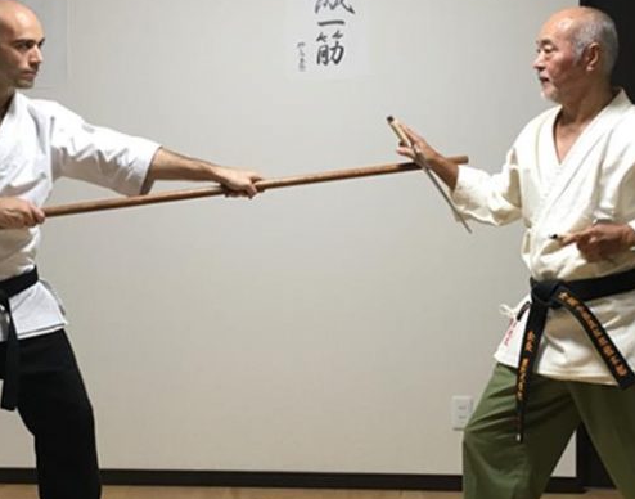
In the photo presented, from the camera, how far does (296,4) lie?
438 centimetres

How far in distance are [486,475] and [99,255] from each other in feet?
5.90

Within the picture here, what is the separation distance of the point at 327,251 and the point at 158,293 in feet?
1.99

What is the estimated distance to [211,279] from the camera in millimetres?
4453

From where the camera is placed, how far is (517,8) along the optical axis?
438 centimetres

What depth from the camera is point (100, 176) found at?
11.1 ft

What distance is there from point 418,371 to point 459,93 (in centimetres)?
97

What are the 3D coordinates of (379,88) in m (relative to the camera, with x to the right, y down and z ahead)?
(0.21, -0.55, 4.40)

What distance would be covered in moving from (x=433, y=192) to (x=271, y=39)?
77 cm

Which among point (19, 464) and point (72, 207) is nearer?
point (72, 207)

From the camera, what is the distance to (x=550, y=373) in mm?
3092

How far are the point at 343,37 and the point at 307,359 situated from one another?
3.66 ft

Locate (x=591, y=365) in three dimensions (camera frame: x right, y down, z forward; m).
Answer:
(0.65, 0.27, 3.03)

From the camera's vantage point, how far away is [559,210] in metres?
3.07

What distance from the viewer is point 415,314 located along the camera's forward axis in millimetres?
4430

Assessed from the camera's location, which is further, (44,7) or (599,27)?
(44,7)

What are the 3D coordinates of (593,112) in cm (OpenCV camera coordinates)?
(67, -34, 315)

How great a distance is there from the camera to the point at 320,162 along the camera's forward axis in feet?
14.5

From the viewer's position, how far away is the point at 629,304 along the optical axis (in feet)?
10.0

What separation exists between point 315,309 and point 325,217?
1.05 ft

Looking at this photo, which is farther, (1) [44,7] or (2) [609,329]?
(1) [44,7]
